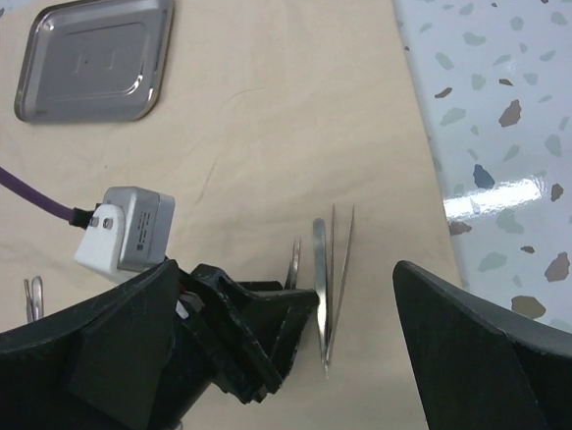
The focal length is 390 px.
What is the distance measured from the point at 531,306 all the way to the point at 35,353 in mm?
298

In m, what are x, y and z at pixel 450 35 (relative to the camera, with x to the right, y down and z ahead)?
(0.137, -0.149, 0.321)

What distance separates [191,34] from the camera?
0.430 meters

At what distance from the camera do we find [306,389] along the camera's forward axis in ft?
1.038

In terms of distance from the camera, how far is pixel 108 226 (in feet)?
0.655

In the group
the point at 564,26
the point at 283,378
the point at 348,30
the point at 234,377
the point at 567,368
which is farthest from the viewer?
the point at 348,30

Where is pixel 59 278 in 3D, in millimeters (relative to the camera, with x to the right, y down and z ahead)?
(-267, 75, 452)

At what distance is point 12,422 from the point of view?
0.062m

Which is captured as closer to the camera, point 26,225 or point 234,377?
point 234,377

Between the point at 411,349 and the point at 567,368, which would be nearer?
the point at 567,368

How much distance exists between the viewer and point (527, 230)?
27.6 cm

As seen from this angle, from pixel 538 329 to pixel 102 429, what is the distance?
0.330ft

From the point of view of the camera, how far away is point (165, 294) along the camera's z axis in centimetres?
13.2

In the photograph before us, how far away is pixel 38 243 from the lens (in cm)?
47.6

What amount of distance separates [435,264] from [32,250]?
468 millimetres

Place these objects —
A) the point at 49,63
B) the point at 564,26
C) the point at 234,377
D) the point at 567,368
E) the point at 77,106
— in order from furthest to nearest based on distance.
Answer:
the point at 49,63 → the point at 77,106 → the point at 564,26 → the point at 234,377 → the point at 567,368

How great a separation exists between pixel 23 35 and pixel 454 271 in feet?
2.140

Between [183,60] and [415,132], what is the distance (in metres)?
0.267

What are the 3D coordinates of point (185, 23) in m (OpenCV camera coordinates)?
(-0.112, -0.215, 0.437)

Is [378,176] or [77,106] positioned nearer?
[378,176]

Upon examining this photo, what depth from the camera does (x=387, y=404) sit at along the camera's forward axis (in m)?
0.290

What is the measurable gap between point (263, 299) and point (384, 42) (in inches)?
9.65

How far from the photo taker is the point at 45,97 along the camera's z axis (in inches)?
20.17
